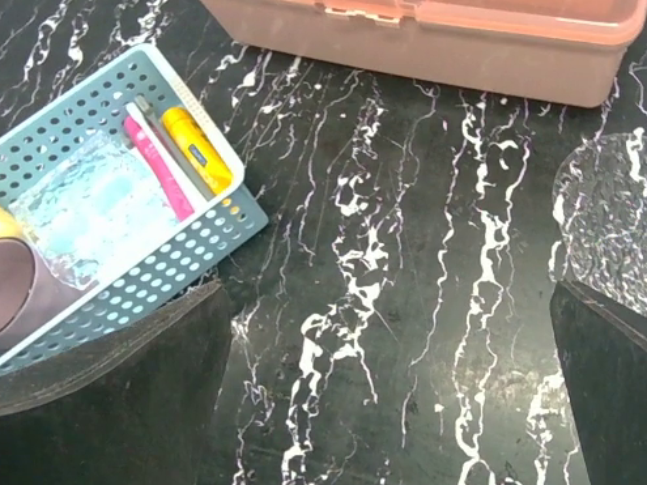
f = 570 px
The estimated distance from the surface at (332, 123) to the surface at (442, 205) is 14.5 centimetres.
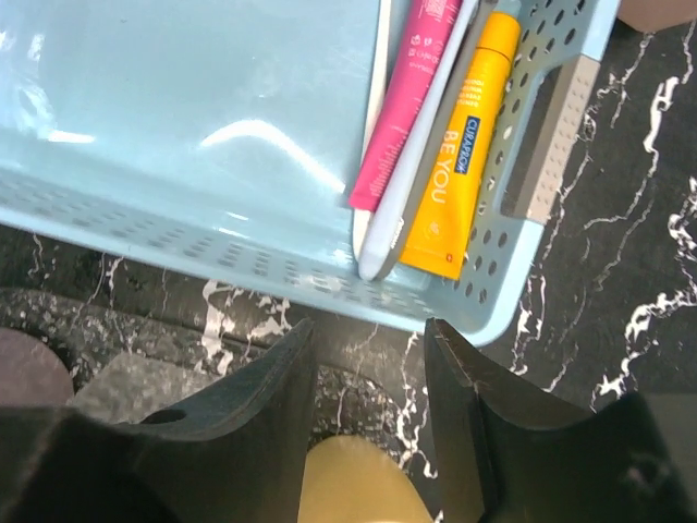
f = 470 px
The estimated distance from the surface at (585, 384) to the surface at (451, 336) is 26.0 centimetres.
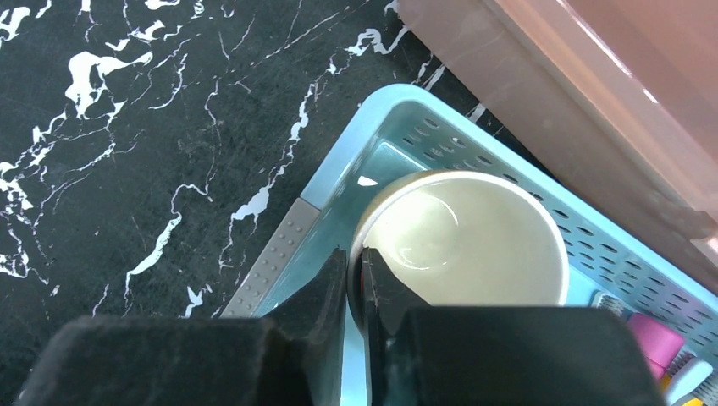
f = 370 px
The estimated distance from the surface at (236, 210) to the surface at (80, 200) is 9.6 centimetres.
